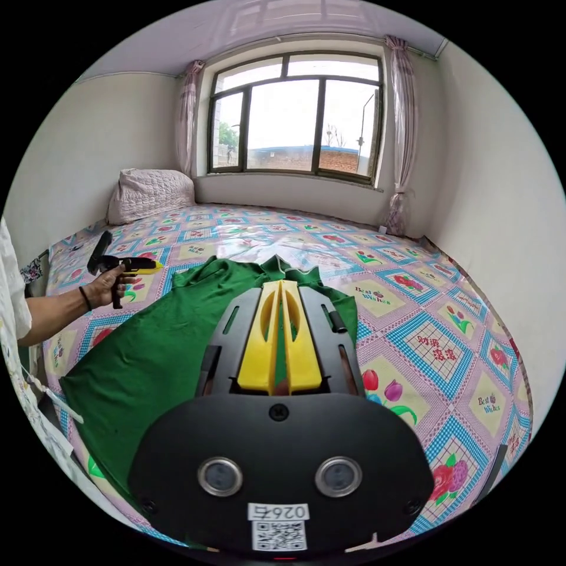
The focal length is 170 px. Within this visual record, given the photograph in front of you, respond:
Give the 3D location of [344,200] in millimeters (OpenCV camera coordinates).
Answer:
(760, -1096, 1864)

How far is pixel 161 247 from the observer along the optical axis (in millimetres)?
982

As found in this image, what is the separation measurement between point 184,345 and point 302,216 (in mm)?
1858

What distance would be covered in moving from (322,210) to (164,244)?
1.86 metres

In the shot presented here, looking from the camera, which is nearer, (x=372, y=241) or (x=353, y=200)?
(x=372, y=241)

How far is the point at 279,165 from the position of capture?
2.14 meters

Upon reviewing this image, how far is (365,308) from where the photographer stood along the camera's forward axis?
643mm

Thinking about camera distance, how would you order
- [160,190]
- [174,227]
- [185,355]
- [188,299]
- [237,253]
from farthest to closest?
[160,190], [174,227], [237,253], [188,299], [185,355]

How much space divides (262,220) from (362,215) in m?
1.28

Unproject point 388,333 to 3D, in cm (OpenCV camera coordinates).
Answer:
(38.6, 17.4, 52.9)

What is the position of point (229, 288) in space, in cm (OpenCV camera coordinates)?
(-23.1, 0.7, 66.8)

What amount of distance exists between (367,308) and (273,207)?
6.763 ft

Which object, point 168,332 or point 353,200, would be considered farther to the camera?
point 353,200

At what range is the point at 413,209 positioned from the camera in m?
1.52

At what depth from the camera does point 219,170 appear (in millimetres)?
2373

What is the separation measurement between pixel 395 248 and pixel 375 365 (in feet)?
4.42

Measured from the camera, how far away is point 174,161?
2099mm

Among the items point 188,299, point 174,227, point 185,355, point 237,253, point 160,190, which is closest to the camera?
point 185,355

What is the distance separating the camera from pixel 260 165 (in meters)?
2.21

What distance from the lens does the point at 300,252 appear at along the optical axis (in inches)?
41.02

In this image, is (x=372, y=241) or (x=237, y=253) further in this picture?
(x=372, y=241)

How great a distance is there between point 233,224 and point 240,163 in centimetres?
165.7

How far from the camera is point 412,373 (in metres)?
0.39
